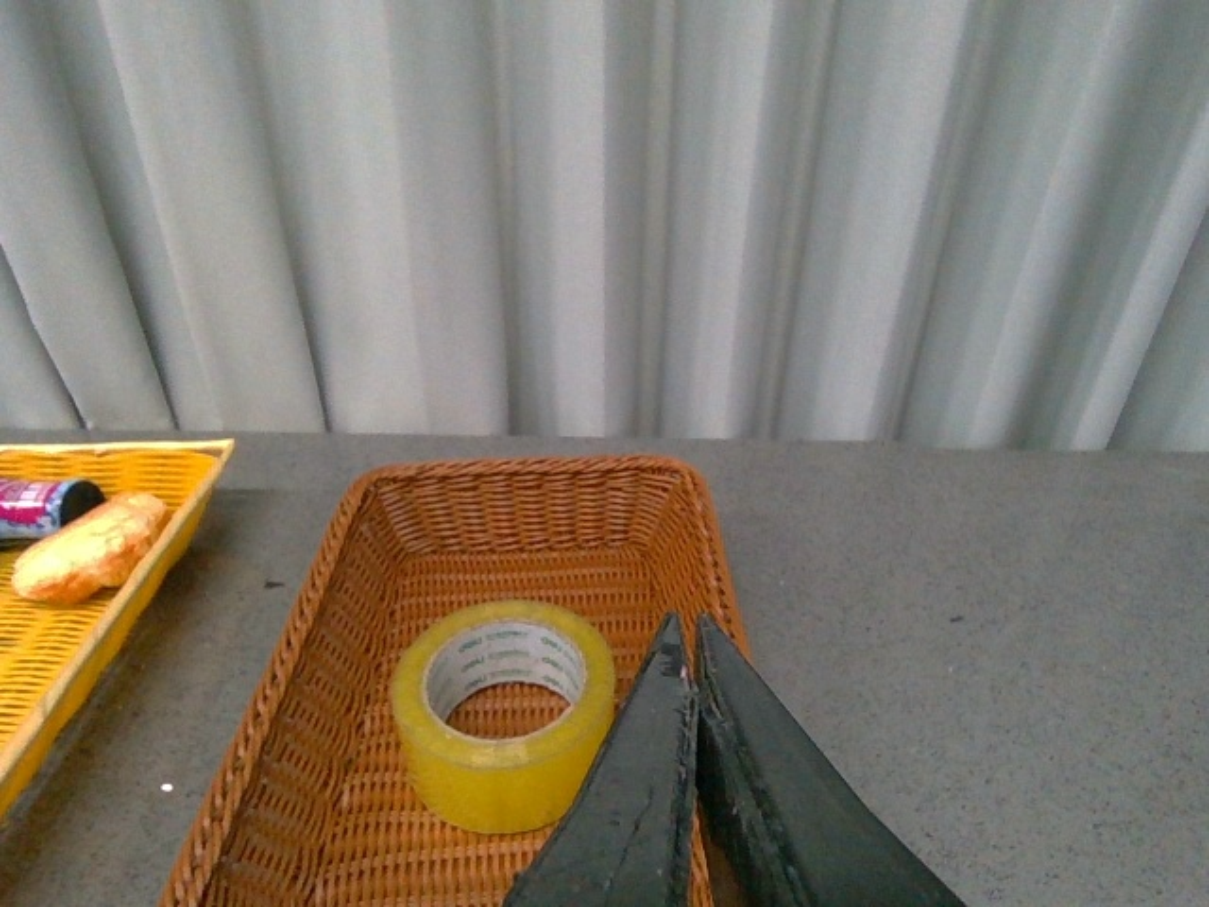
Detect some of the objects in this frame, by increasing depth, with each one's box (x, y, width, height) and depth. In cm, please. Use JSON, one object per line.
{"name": "yellow tape roll", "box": [391, 601, 223, 232], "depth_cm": 33.2}
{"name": "brown wicker basket", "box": [161, 455, 585, 452], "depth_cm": 35.1}
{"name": "yellow plastic basket", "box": [0, 440, 234, 378], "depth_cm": 44.7}
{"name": "orange bread roll", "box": [11, 493, 157, 112], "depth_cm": 47.1}
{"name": "purple and black can", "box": [0, 478, 106, 62], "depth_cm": 51.0}

